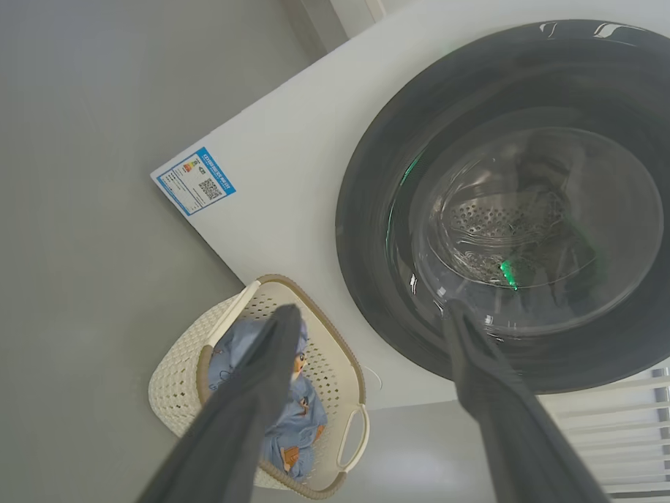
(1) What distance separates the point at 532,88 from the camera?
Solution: 315 mm
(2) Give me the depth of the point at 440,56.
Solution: 335 mm
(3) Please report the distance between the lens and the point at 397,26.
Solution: 332 mm
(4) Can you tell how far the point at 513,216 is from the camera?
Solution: 451 mm
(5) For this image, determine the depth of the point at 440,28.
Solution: 324 mm
